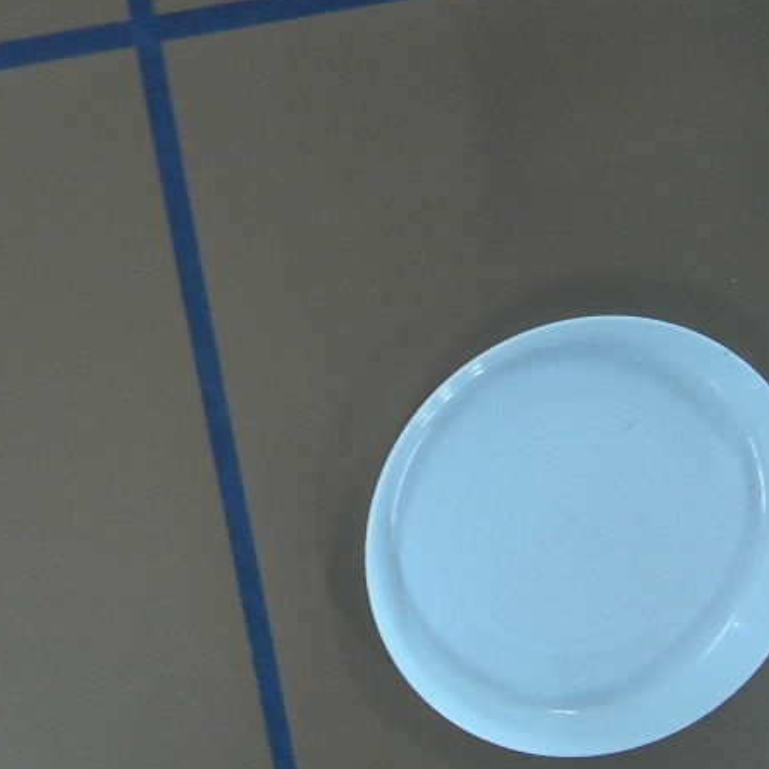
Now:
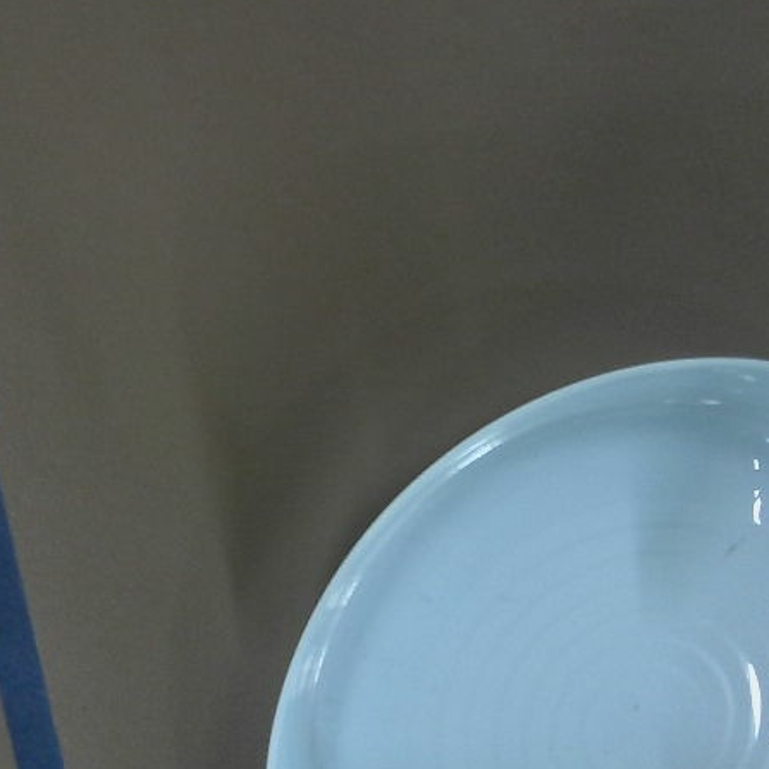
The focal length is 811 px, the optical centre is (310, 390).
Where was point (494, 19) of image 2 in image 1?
[483, 143]
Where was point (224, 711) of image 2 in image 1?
[339, 526]
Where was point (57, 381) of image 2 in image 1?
[250, 344]
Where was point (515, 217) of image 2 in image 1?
[497, 250]
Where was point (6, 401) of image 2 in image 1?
[223, 355]
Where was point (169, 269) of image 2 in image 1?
[308, 283]
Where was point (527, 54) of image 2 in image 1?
[502, 160]
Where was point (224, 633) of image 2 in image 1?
[338, 482]
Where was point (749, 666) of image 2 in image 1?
[637, 502]
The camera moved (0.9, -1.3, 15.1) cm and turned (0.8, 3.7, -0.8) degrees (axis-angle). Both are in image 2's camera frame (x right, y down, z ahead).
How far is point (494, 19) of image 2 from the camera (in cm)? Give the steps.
Match in image 1: (483, 143)
Lens distortion: small
Corrected for the turn = (483, 143) rotated by (-0.8, -3.7, 0.8) degrees = (432, 160)
Disparity in y = 160 - 19 = 141 px
Pixels from centre = 160 - 390 = -230 px
Depth = (focal length * move down - pixels from centre * move ahead) / disparity = (811 * (-1.3) - (-230) * 15.1) / 141 = (-1054.3 - (-3473)) / 141 = 2418.7 / 141 = 17.2 cm
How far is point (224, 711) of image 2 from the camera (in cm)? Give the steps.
Match in image 1: (339, 526)
Lens distortion: small
Corrected for the turn = (339, 526) rotated by (-0.8, -3.7, 0.8) degrees = (285, 538)
Disparity in y = 538 - 711 = -173 px
Pixels from centre = 538 - 390 = 148 px
Depth = (focal length * move down - pixels from centre * move ahead) / disparity = (811 * (-1.3) - 148 * 15.1) / (-173) = (-1054.3 - 2234.8) / (-173) = -3289.1 / (-173) = 19.0 cm
